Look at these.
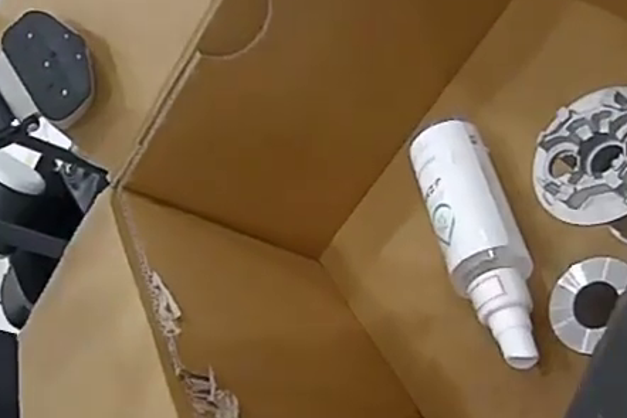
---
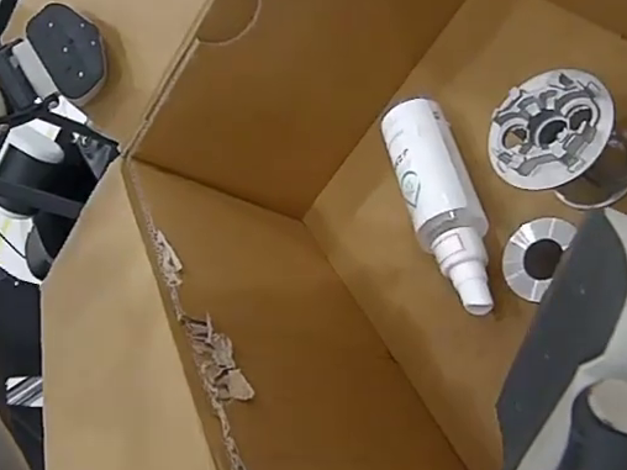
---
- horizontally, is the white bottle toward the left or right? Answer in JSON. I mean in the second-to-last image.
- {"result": "right"}
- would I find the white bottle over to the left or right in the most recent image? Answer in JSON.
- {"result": "right"}
